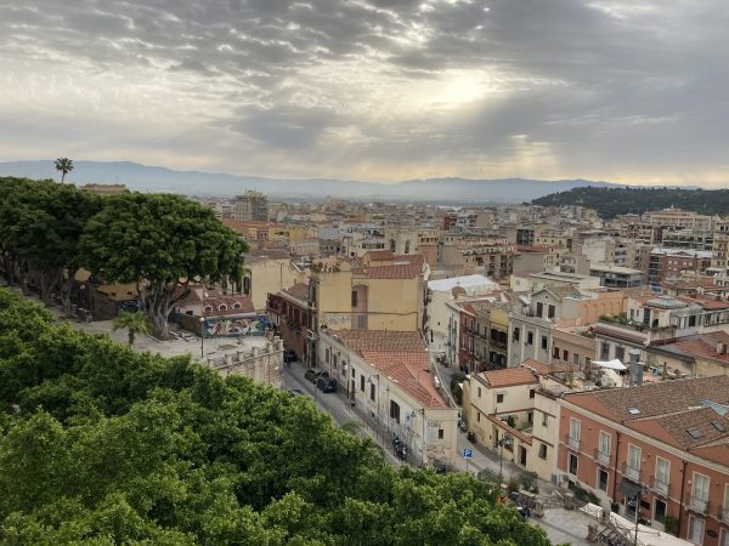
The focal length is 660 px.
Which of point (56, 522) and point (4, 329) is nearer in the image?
point (56, 522)

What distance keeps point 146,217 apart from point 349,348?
1854 cm

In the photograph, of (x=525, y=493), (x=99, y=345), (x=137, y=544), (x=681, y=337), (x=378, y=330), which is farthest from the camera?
(x=378, y=330)

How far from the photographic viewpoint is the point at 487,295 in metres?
72.6

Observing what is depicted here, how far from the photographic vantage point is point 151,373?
1067 inches

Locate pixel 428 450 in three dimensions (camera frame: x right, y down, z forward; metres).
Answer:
(3.80, 10.61, 39.50)

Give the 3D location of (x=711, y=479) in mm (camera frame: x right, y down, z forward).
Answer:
(15379, 9185, 29375)

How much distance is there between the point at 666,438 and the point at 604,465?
446cm

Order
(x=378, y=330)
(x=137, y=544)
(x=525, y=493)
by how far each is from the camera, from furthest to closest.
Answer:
(x=378, y=330)
(x=525, y=493)
(x=137, y=544)

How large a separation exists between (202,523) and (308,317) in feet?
155

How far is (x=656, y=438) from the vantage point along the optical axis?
104 feet

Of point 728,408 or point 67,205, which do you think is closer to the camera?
point 728,408

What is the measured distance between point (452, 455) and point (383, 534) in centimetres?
2393

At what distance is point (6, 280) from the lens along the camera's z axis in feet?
218

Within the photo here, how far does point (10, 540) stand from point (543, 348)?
152 feet

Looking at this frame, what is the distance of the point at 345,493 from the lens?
2016 cm

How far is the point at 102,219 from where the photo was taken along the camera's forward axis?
4756 centimetres

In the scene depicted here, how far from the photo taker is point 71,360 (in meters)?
29.9

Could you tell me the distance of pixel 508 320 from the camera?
190ft

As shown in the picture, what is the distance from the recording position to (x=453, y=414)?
39.4 metres

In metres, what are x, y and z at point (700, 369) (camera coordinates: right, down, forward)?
(22.34, 6.42, 44.06)

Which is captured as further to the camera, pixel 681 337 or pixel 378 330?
pixel 378 330

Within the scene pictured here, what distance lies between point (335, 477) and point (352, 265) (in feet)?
163
